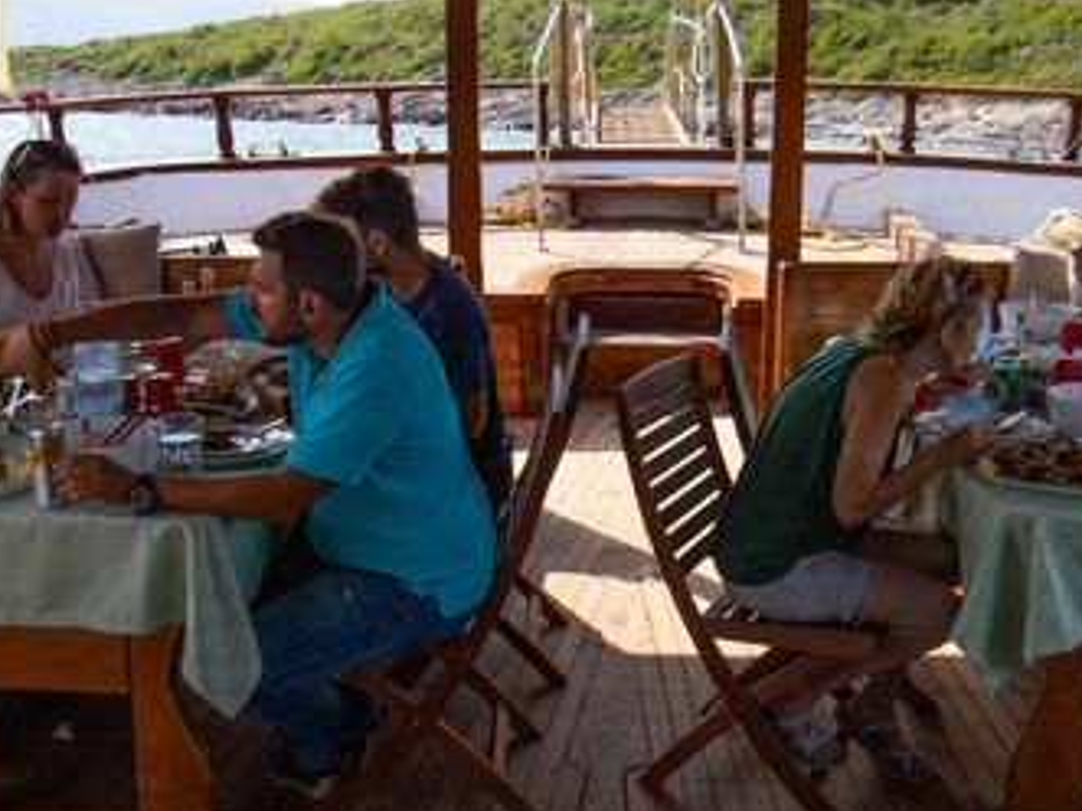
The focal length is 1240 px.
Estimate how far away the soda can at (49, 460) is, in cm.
234.6
